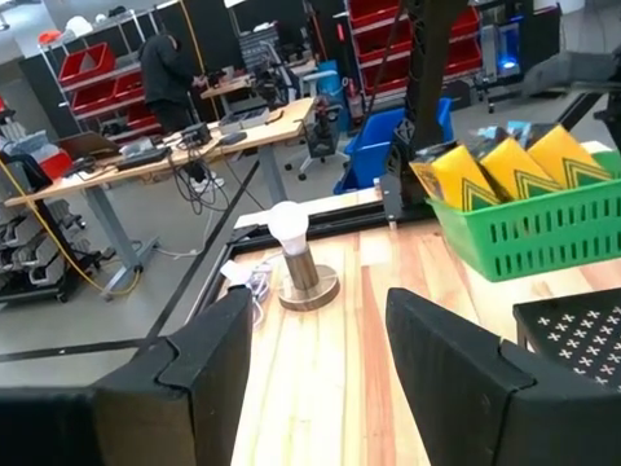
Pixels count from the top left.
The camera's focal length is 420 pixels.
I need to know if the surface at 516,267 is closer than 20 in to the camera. Yes
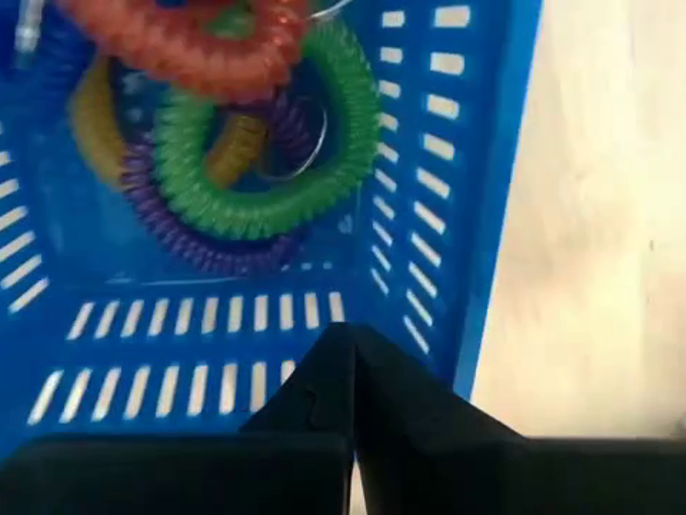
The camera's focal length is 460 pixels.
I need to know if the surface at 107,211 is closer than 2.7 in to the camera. No
